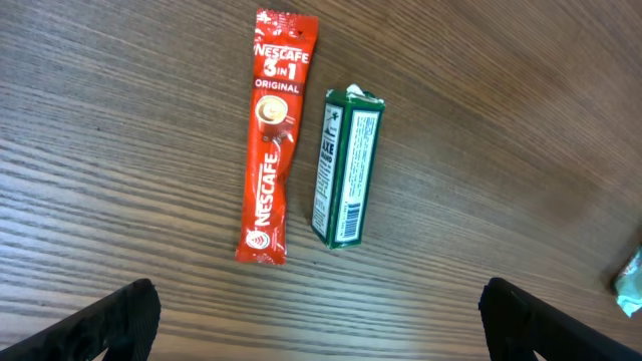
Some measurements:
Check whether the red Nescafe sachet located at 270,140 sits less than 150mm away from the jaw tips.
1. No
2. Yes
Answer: 2.
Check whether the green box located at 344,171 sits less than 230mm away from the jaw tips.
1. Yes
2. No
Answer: 1.
